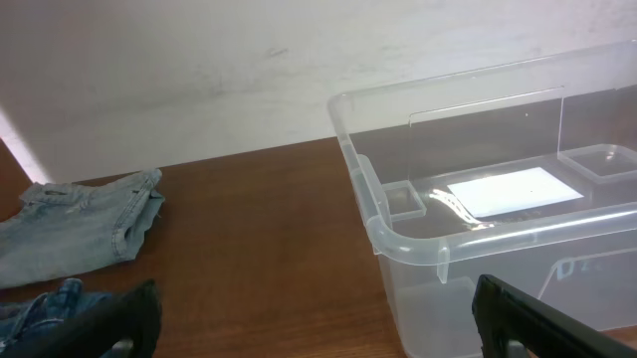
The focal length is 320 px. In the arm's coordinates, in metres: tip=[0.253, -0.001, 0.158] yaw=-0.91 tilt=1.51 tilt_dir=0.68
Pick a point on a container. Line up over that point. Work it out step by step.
Container: at (490, 150)
Spot straight below the gripper: below the picture
Offset right in the picture: about 0.209 m
Offset up in the picture: about 0.330 m
Picture right, in the arm's axes = (cos(yaw), sin(yaw)) = (cos(-0.91), sin(-0.91)) = (0.614, -0.790)
Picture up, in the arm's axes = (-sin(yaw), cos(yaw)) = (0.790, 0.614)
Move = offset right * picture right + offset up * picture up = 0.209 * (0.614, -0.790) + 0.330 * (0.790, 0.614) = (0.389, 0.038) m
Goal = tip + move = (0.253, -0.001) + (0.389, 0.038) = (0.642, 0.037) m
Distance to move = sqrt(0.389^2 + 0.038^2) = 0.391 m
Already lined up (within 0.02 m)? 0.391 >= 0.02, so no
